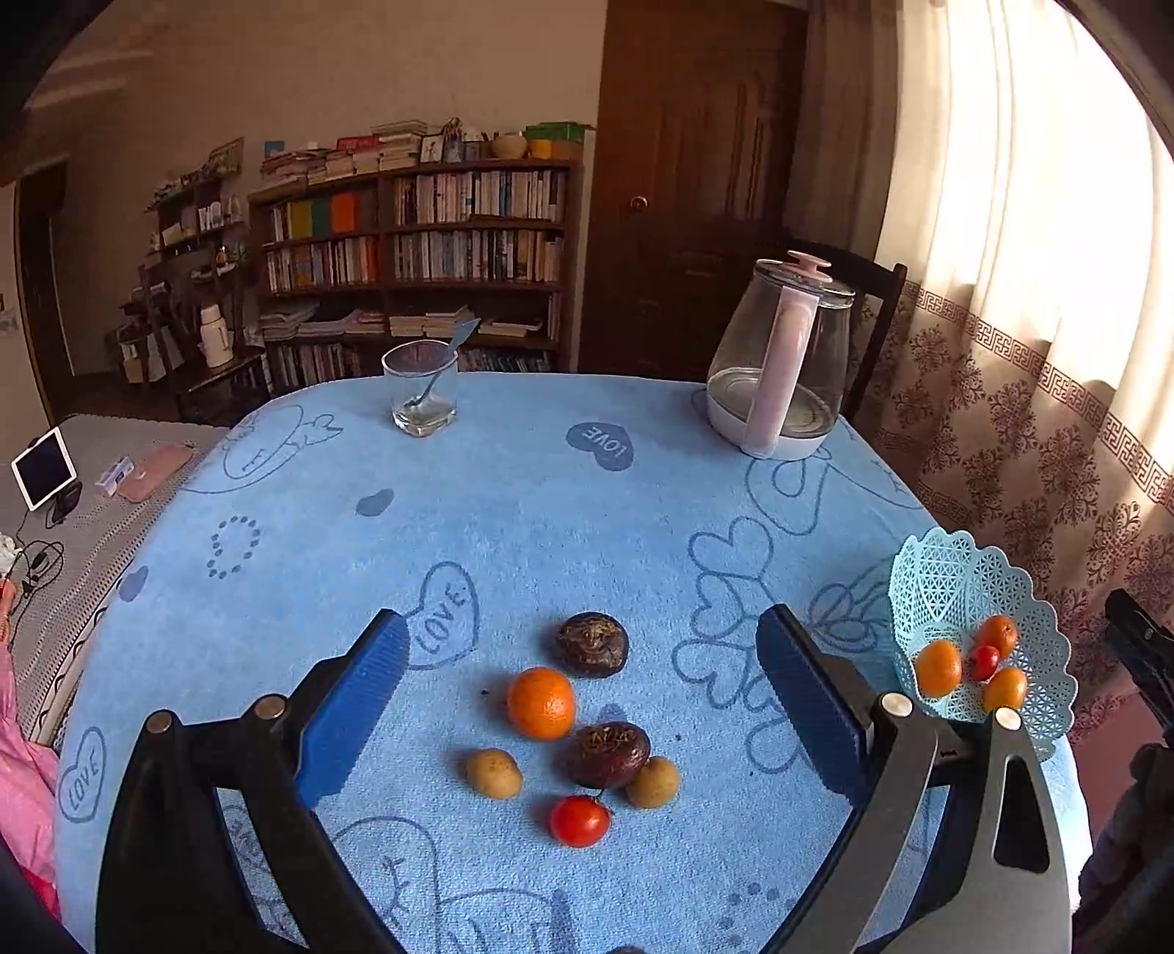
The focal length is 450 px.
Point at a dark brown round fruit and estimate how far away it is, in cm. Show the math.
Pixel: (593, 641)
Endpoints: (558, 644), (629, 644)
Size in pixels = 629 − 558 = 71 px
Real size ≈ 4.1 cm
Distance = focal length × real size ÷ size in pixels = 450 × 4.1 ÷ 71 = 26.0 cm
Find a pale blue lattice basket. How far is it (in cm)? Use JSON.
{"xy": [947, 584], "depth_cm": 28.5}
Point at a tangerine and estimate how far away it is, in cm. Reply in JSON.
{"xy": [540, 700], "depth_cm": 20.1}
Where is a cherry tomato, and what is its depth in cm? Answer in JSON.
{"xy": [580, 820], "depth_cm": 16.2}
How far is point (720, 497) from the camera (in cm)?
38.0
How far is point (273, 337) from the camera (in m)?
1.829
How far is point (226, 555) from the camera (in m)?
0.267
